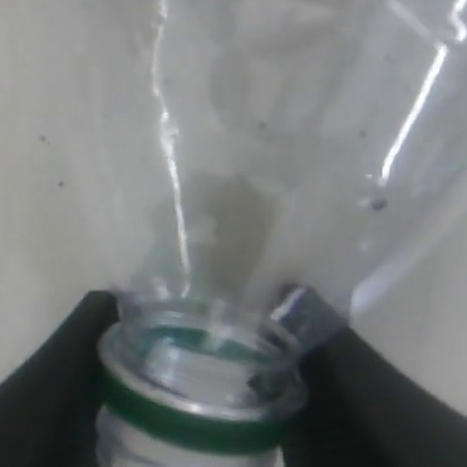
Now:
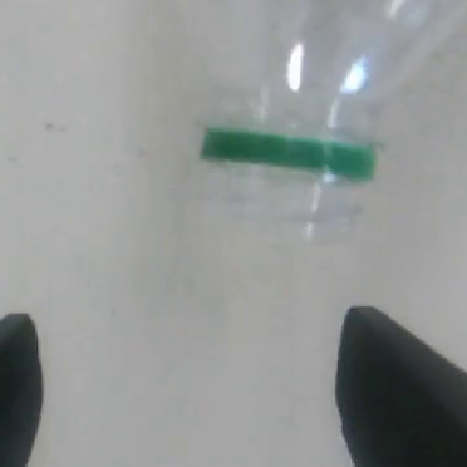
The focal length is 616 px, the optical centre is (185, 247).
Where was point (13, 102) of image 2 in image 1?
[97, 75]
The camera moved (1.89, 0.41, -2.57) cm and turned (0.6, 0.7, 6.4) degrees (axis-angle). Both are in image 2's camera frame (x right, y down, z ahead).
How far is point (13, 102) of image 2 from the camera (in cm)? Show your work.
Match in image 1: (97, 75)
Lens distortion: small
Corrected for the turn = (97, 75) rotated by (-0.6, -0.7, -6.4) degrees = (71, 93)
Parallax in x = 71 - 13 = 58 px
Pixels from centre = 71 - 185 = -114 px
Depth = (focal length · move right - pixels from centre · move ahead) / parallax = (616 · 1.89 - (-114) · (-2.57)) / 58 = (1164.24 - 292.98) / 58 = 871.26 / 58 = 15.0 cm
